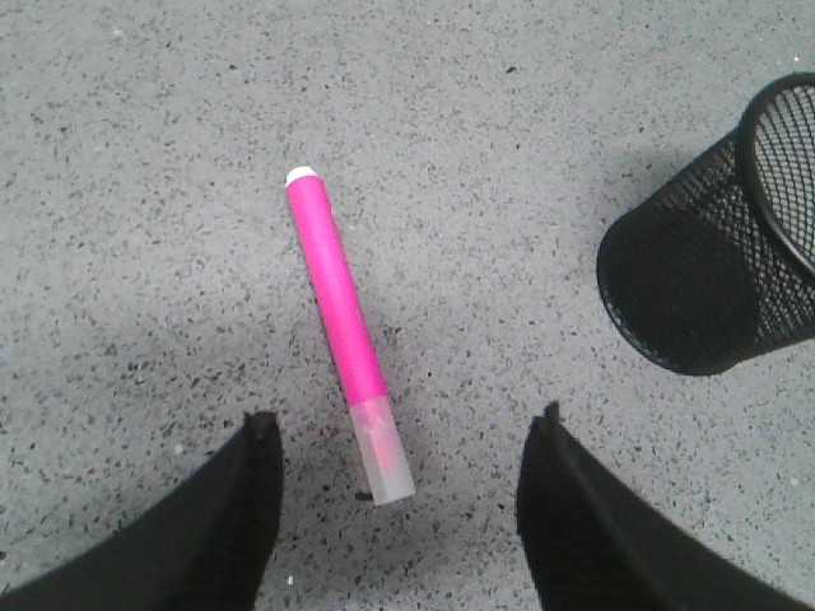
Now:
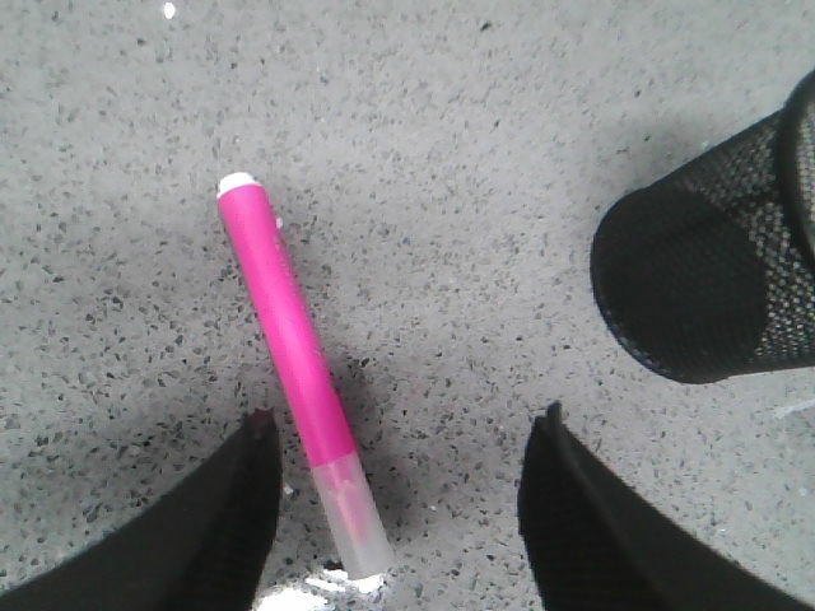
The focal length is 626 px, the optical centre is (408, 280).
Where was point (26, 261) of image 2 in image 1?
[132, 226]
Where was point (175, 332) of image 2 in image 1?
[244, 291]
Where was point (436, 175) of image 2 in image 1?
[464, 183]
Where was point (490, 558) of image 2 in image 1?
[501, 507]
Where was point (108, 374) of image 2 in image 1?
[189, 319]
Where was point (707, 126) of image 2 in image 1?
hidden
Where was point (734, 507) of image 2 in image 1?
[727, 488]
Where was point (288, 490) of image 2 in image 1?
[328, 429]
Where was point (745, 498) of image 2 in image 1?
[738, 481]
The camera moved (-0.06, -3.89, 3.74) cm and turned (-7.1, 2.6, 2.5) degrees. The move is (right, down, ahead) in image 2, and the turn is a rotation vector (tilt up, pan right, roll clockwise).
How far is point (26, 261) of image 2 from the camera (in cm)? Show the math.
Match in image 1: (132, 226)
Lens distortion: small
Without the rotation = (132, 226) rotated by (7.1, -2.6, -2.5) degrees = (88, 158)
Shift in y = 158 - 261 = -103 px
Pixels from centre = 158 - 280 = -122 px
Depth = (focal length * move down - pixels from centre * move ahead) / shift = (626 * (-3.89) - (-122) * 3.74) / (-103) = (-2435.14 - (-456.28)) / (-103) = -1978.86 / (-103) = 19.2 cm
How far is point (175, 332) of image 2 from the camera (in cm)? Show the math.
Match in image 1: (244, 291)
Lens distortion: small
Without the rotation = (244, 291) rotated by (7.1, -2.6, -2.5) degrees = (211, 221)
Shift in y = 221 - 332 = -111 px
Pixels from centre = 221 - 280 = -59 px
Depth = (focal length * move down - pixels from centre * move ahead) / shift = (626 * (-3.89) - (-59) * 3.74) / (-111) = (-2435.14 - (-220.66)) / (-111) = -2214.48 / (-111) = 20.0 cm
